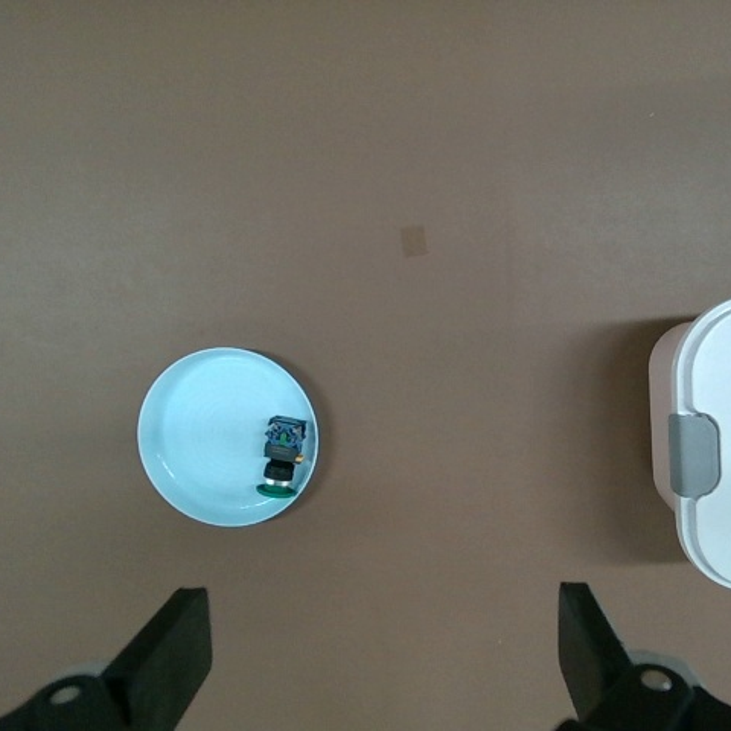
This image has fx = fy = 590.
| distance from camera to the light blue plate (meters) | 0.611 |
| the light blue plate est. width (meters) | 0.185 |
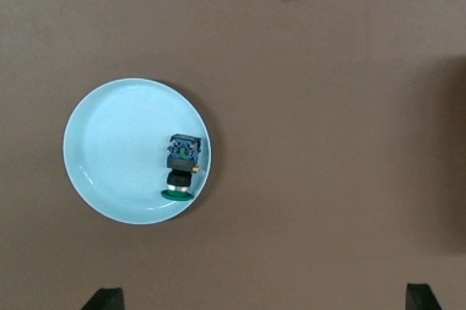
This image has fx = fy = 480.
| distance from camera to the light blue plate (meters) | 0.600 |
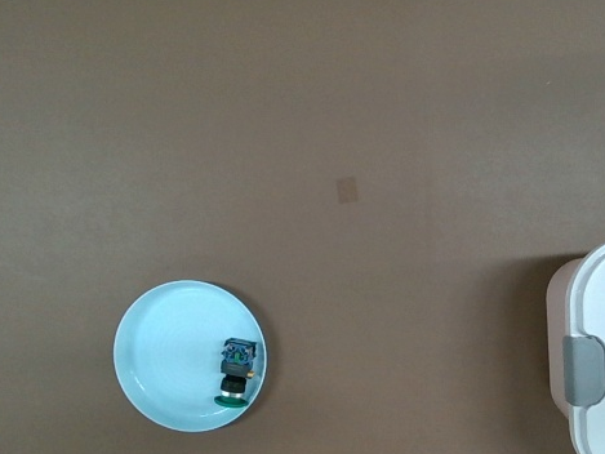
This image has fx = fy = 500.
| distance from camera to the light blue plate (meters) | 0.611 |
